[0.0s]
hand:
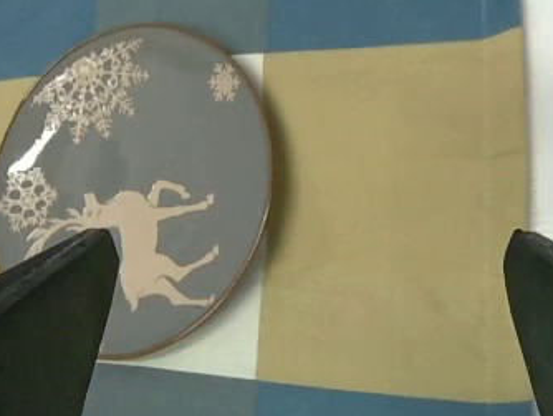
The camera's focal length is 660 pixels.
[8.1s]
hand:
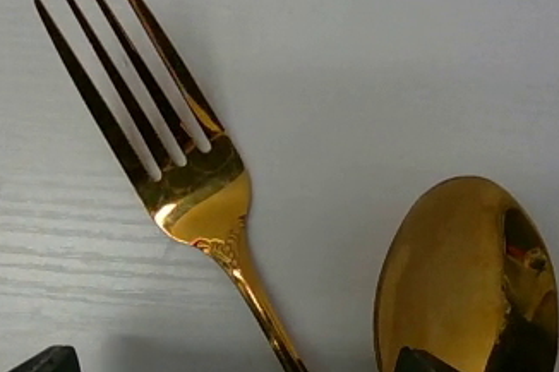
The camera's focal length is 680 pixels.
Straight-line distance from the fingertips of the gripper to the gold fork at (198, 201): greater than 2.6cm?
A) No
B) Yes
B)

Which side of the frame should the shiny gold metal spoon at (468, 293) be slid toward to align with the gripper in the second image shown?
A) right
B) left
B)

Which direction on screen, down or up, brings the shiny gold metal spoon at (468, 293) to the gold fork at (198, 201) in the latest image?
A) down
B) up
B)

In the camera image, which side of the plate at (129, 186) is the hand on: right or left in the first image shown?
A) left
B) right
B)

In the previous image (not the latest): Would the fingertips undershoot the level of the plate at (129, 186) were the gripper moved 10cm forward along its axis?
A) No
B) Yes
B)

